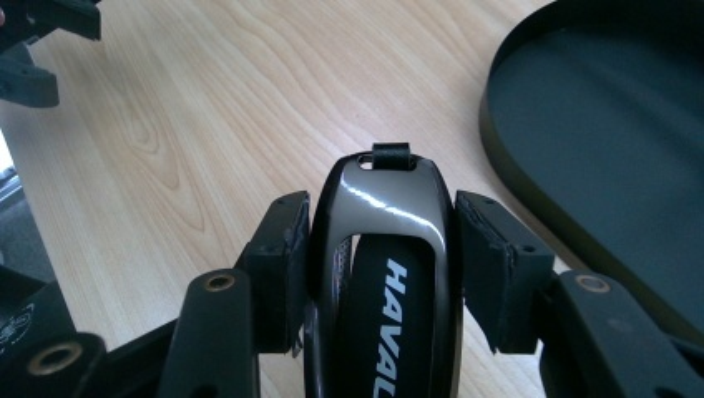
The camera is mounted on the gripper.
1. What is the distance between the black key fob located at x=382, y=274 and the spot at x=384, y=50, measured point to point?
22.2 cm
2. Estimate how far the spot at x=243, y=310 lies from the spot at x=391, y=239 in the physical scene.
3.7 cm
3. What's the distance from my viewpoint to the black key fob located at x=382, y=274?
8.2 cm
